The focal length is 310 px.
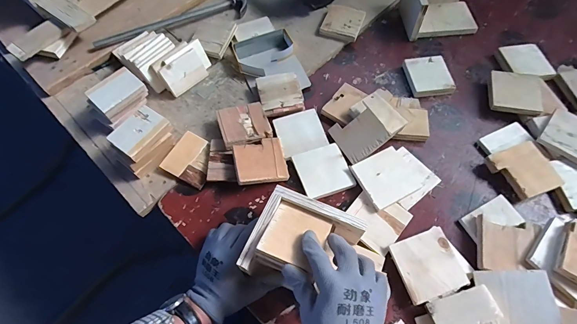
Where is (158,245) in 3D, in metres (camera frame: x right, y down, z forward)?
(-0.491, 0.316, 1.182)

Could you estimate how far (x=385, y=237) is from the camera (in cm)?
50.7

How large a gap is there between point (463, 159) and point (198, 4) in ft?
2.262

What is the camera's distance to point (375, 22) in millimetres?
756

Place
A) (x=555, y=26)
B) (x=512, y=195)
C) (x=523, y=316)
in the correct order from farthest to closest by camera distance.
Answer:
(x=555, y=26) → (x=512, y=195) → (x=523, y=316)

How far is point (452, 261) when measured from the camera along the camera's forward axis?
0.479 m

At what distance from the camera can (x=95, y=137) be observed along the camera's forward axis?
0.613 m

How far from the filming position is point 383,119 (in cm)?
58.3

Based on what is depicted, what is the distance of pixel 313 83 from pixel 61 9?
57.0 cm

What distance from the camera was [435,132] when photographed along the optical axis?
60.8 centimetres

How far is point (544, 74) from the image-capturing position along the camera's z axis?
64.0 centimetres

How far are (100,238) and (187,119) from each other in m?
0.818

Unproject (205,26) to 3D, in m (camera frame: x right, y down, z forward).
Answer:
(-0.188, -0.307, 0.707)

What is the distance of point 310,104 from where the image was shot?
644mm

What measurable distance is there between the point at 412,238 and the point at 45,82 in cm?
77.0

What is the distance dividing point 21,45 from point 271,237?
685 mm

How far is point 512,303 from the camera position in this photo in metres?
0.437

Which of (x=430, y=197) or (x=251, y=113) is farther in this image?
(x=251, y=113)

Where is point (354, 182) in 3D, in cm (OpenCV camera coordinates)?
(11.5, 3.7, 55.0)

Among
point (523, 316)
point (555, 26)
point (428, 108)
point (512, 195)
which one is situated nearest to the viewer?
point (523, 316)

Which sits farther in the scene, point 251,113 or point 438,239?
point 251,113

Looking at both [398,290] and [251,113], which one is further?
[251,113]

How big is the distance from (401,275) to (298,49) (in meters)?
0.512
